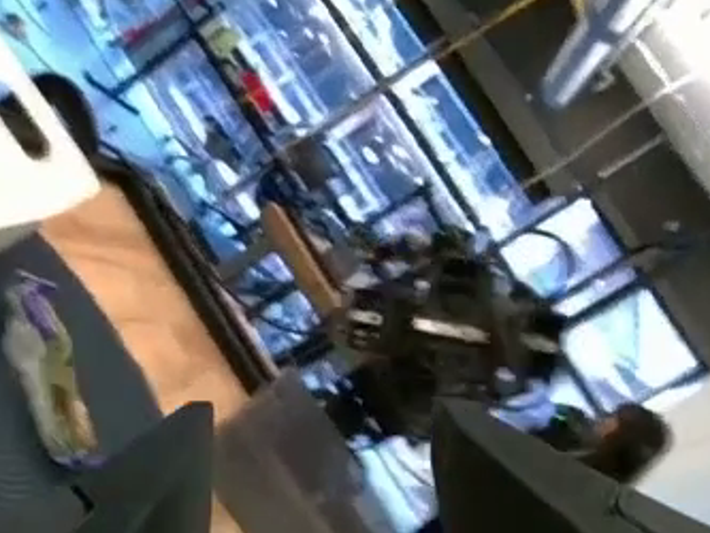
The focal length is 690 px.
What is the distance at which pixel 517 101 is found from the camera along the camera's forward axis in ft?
14.010

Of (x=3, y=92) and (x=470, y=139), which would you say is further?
(x=470, y=139)

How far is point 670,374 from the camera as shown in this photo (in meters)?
3.961

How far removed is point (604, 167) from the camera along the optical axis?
4.218 meters

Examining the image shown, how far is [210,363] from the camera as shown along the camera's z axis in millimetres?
709

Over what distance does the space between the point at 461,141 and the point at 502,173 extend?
0.304m

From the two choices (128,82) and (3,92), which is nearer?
(3,92)

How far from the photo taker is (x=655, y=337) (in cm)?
399.3

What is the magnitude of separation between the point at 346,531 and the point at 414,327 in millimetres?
189

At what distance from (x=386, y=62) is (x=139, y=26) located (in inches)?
66.48

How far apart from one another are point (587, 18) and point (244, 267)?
221.7cm

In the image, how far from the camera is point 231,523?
522 mm

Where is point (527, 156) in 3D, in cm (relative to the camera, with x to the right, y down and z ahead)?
(98.4, -62.9, 423.4)

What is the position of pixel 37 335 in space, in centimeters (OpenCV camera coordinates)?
(-18.3, 4.0, 37.6)

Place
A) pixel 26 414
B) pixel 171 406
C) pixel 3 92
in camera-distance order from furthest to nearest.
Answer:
1. pixel 171 406
2. pixel 3 92
3. pixel 26 414

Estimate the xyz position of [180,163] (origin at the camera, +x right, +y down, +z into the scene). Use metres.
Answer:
(-1.136, -0.665, 4.413)

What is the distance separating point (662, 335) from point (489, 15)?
6.874 ft

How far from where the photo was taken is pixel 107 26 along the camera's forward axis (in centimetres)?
462.7

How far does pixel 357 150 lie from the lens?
4.291 meters

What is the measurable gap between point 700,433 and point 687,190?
134.8 centimetres

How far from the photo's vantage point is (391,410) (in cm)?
70.4

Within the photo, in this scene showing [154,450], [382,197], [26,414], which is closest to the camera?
[154,450]
